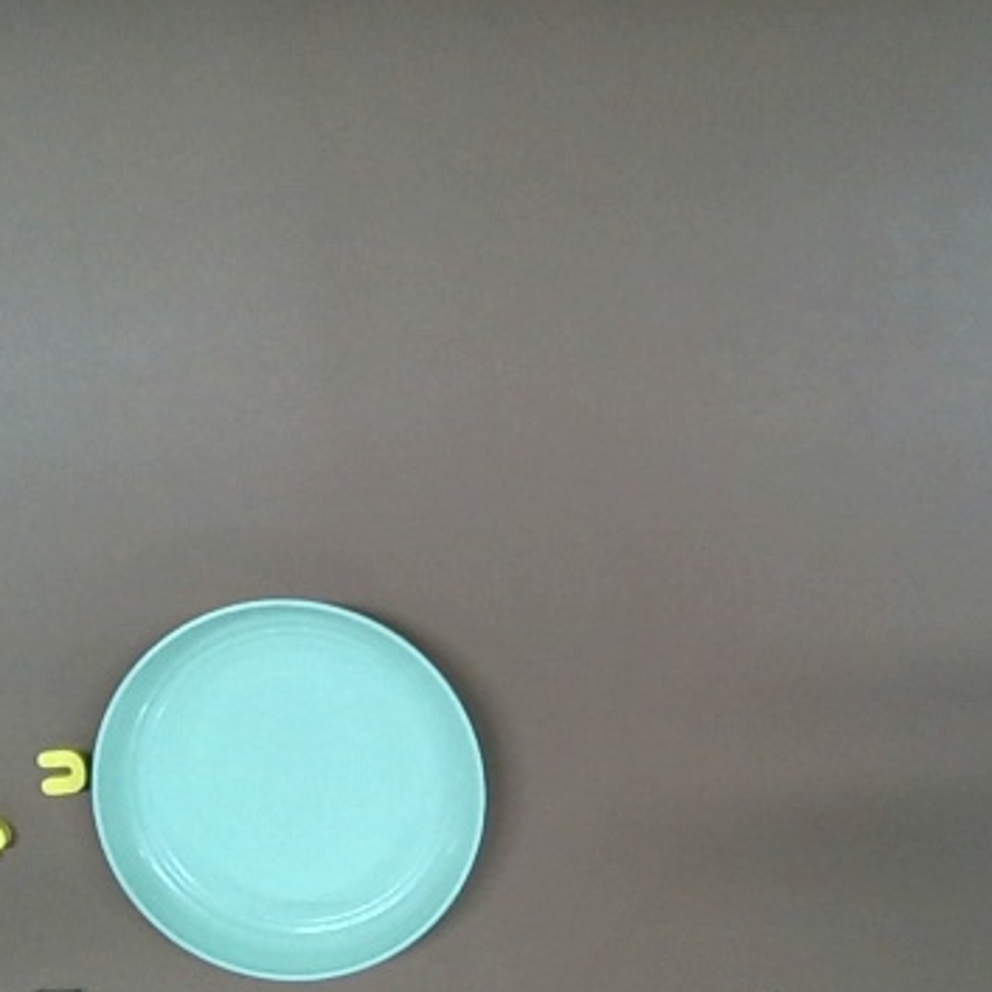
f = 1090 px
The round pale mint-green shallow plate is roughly 19.8 cm across.
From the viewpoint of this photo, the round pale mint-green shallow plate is 56.6 cm away.
